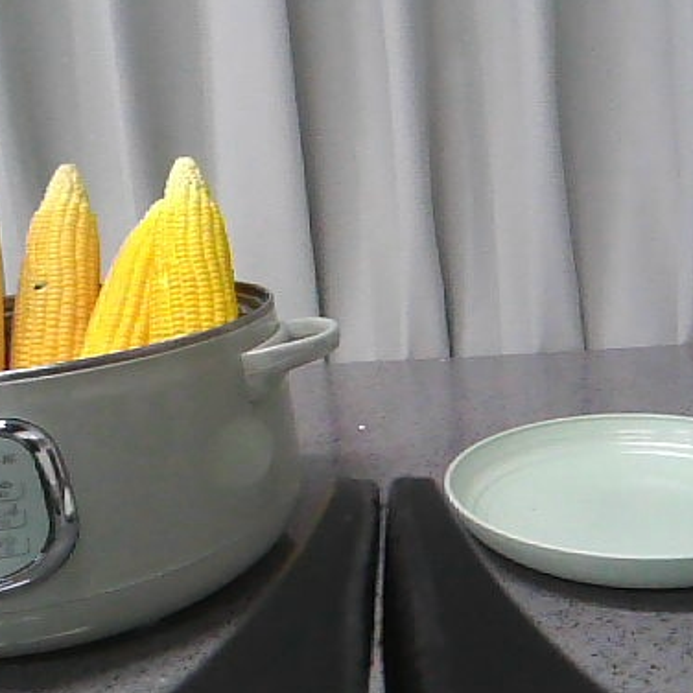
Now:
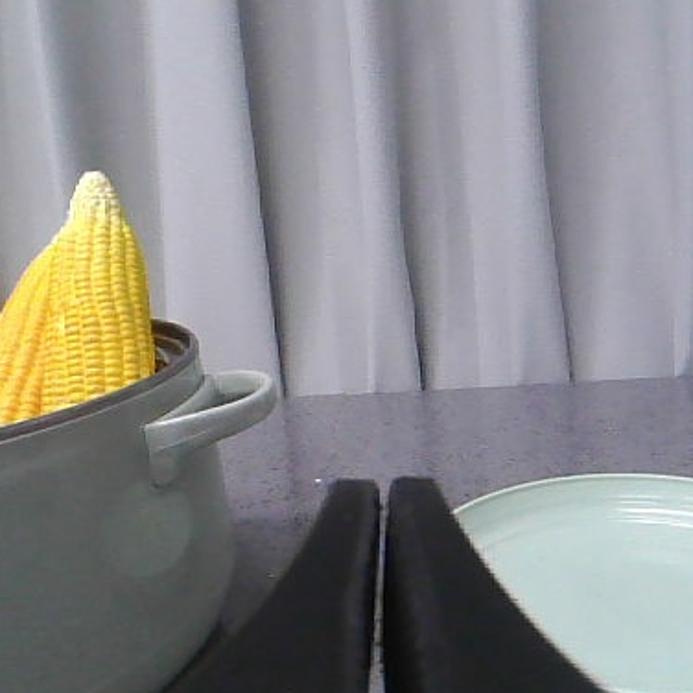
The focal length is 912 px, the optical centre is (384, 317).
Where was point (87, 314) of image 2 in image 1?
[186, 271]
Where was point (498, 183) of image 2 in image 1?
[519, 171]
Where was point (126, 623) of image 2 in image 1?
[227, 506]
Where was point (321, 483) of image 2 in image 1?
[364, 430]
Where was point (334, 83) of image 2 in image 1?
[372, 82]
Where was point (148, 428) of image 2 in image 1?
[243, 355]
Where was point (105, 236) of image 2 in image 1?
[198, 209]
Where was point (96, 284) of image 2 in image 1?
[192, 248]
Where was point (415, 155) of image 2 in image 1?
[445, 146]
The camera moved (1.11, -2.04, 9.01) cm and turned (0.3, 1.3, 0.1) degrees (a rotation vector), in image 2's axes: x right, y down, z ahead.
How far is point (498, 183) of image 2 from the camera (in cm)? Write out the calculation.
Match in image 1: (519, 171)
Lens distortion: small
With the camera's turn undone = (519, 171) rotated by (-0.3, -1.3, -0.1) degrees = (498, 176)
Disparity in y = 176 − 183 = -7 px, too small to triangulate
Depth ≈ 76.2 cm
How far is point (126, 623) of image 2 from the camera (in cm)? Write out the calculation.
Match in image 1: (227, 506)
Lens distortion: small
With the camera's turn undone = (227, 506) rotated by (-0.3, -1.3, -0.1) degrees = (206, 512)
Disparity in y = 512 − 623 = -111 px
Pixels from centre = 512 − 317 = 195 px
Depth = (focal length × move down − pixels from centre × move ahead) / disparity = (912 × (-2.04) − 195 × 9.01) / (-111) = (-1860.48 − 1756.95) / (-111) = -3617.43 / (-111) = 32.6 cm
